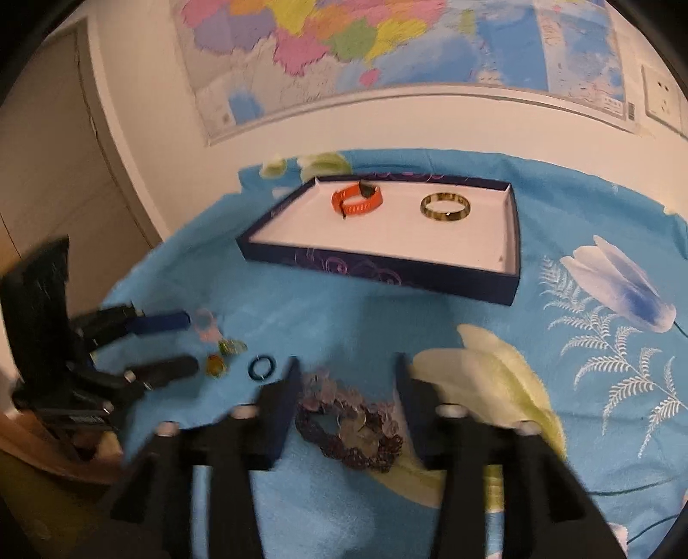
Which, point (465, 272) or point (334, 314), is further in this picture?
point (334, 314)

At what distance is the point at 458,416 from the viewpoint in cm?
7.5

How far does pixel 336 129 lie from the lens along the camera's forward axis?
0.42 meters

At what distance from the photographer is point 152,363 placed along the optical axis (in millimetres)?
135

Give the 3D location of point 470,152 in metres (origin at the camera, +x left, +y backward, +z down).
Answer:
(-0.191, -0.328, -0.223)

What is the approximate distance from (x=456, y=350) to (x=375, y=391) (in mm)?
62

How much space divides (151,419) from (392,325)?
230 mm

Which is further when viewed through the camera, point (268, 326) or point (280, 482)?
point (268, 326)

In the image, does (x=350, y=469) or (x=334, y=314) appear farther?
(x=334, y=314)

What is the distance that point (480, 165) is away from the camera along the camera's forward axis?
321mm

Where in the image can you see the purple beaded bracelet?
[351, 430]

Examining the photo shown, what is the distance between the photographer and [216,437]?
6.4cm

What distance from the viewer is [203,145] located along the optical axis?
597 millimetres

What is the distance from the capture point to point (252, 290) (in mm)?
268

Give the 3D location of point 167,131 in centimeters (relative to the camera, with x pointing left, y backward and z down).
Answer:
(60.8, -61.4, -56.9)

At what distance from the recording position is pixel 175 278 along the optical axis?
332 mm

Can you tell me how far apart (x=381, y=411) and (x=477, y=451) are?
98 millimetres

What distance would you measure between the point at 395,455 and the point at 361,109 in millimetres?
473
